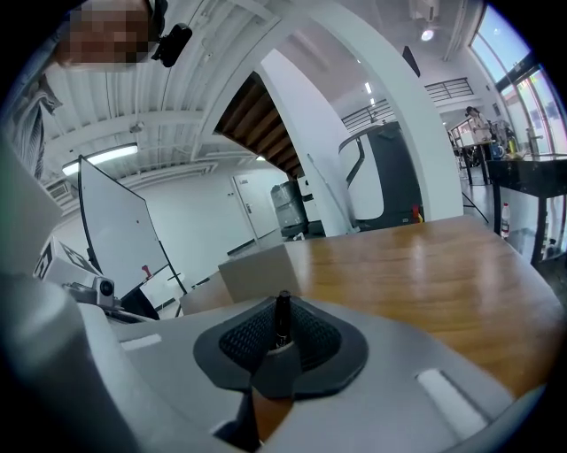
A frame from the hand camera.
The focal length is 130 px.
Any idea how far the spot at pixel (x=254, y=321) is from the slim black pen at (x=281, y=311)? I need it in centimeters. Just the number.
3.1

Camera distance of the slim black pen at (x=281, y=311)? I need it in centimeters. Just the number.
9.9

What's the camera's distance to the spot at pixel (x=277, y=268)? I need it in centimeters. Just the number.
13.5

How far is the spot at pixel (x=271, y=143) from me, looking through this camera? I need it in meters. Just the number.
2.266

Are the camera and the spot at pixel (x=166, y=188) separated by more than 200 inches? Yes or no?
no

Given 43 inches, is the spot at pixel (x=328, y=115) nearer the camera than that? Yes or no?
no

